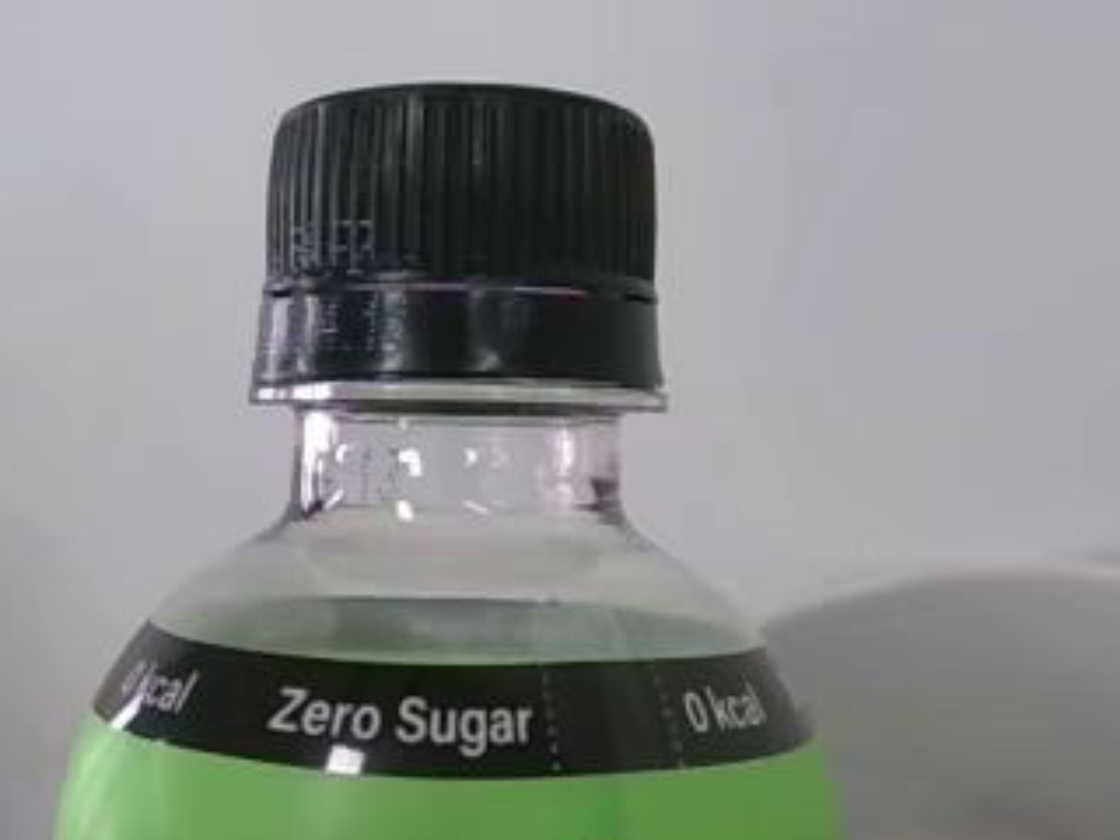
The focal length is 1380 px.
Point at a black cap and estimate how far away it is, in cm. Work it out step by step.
Pixel: (428, 232)
Endpoints: (458, 85), (458, 379)
Size in pixels = 379 - 85 = 294 px
Physical size ≈ 2.3 cm
Depth = focal length × physical size / size in pixels = 1380 × 2.3 / 294 = 10.8 cm
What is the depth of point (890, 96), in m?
0.357
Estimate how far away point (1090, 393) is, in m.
0.364
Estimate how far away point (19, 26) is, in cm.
48.3
